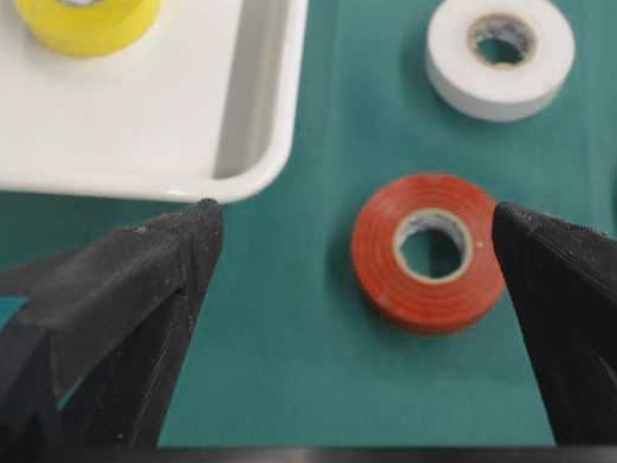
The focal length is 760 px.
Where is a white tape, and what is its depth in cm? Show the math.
Position in the image: (500, 89)
Edges: (428, 34), (570, 70)
Size in the image = sqrt((570 - 428)^2 + (70 - 34)^2) = 146 px
Actual size: about 7.5 cm
Depth = focal length * actual size / size in the image = 760 * 7.5 / 146 = 39.0 cm
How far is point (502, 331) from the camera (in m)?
0.353
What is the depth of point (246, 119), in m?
0.397
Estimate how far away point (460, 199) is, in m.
0.360
